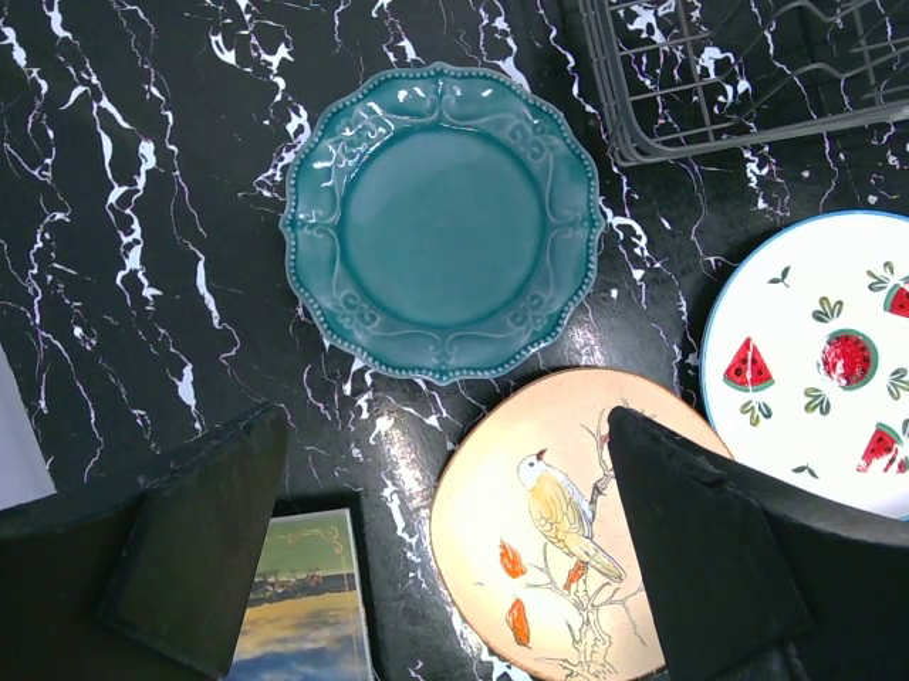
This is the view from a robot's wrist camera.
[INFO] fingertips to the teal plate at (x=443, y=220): 243 mm
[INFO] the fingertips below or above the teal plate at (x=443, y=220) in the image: below
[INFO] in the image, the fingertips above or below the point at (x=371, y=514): above
